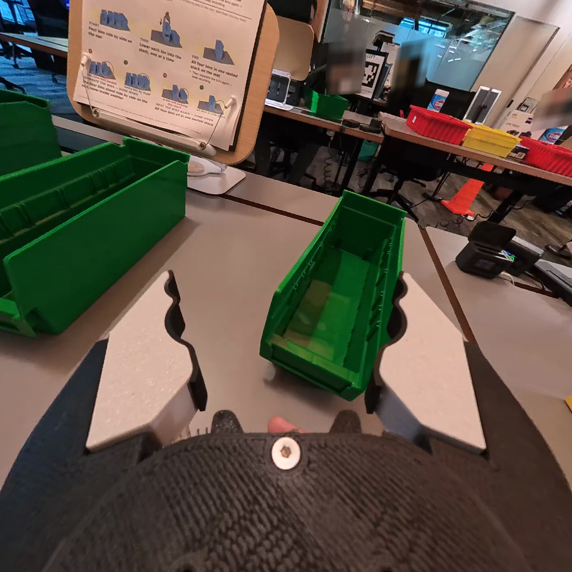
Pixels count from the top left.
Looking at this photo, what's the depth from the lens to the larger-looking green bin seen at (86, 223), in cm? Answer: Roughly 22 centimeters.
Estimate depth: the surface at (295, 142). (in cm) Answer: Around 183 centimeters.
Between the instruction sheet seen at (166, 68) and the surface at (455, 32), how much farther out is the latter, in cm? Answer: My estimate is 432 centimeters.
